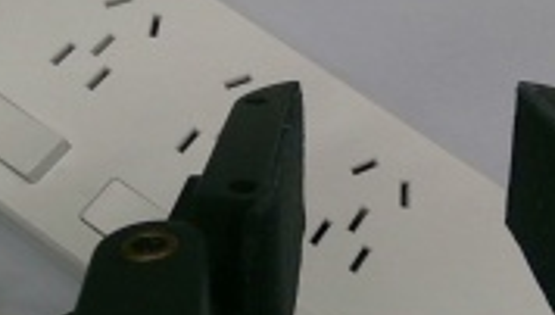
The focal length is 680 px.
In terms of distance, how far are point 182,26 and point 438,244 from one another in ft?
0.32

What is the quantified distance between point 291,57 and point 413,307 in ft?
0.27

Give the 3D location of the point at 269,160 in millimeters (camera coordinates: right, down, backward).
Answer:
(-1, 0, -89)

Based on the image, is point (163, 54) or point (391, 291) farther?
point (163, 54)

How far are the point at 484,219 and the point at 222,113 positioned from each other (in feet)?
0.26

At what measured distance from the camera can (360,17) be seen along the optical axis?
24.1cm

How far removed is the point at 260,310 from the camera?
0.08 metres

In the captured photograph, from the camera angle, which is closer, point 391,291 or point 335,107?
point 391,291

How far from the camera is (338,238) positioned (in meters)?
0.18

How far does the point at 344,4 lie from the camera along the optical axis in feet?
0.79

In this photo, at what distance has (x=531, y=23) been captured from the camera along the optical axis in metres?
0.24

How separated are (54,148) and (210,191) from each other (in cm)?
11.3

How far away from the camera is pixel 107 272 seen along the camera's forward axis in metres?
0.07

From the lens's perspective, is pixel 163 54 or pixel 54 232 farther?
pixel 163 54

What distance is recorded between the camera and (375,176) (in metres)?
0.19

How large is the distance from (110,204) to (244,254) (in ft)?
0.35

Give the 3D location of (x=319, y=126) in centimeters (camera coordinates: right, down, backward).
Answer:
(1.3, -0.9, -19.5)

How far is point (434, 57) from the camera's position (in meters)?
0.24

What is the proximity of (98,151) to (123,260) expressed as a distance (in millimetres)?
118

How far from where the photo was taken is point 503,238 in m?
0.18

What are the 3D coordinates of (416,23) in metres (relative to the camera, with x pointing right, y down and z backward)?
(0.051, -0.049, -0.241)
